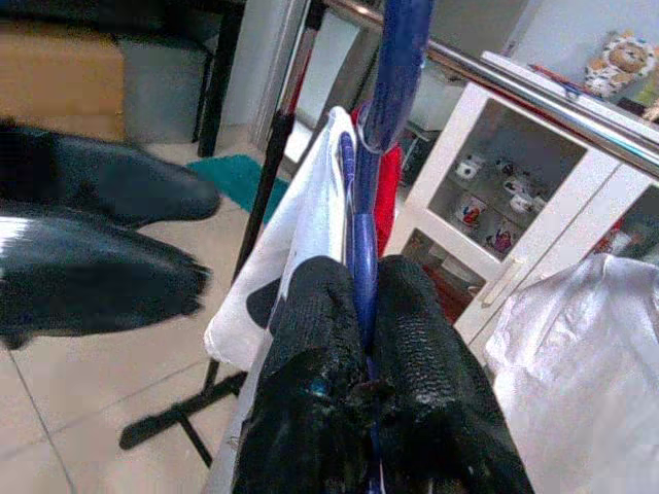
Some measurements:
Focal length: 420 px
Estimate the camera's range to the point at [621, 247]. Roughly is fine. 86 cm
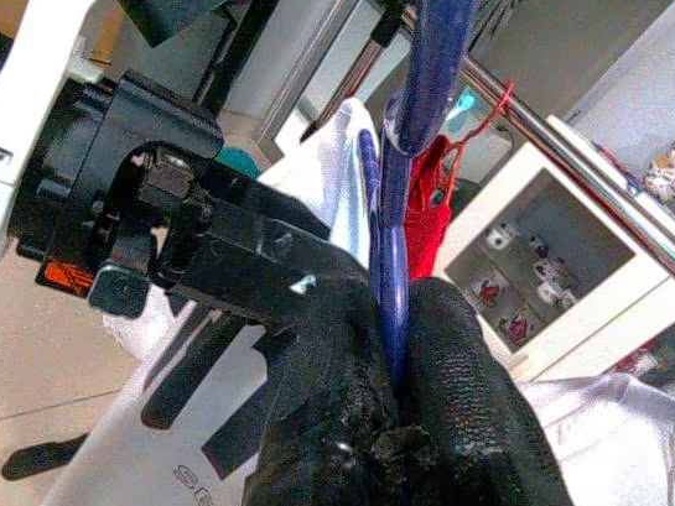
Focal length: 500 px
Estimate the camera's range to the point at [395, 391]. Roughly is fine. 7 cm
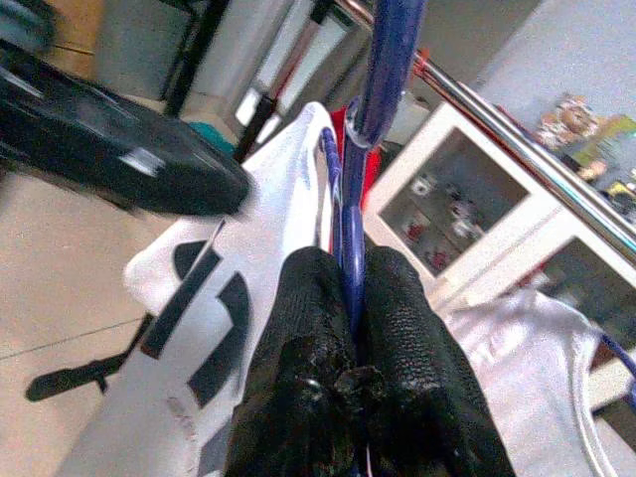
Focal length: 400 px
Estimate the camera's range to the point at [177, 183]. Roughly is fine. 12 cm
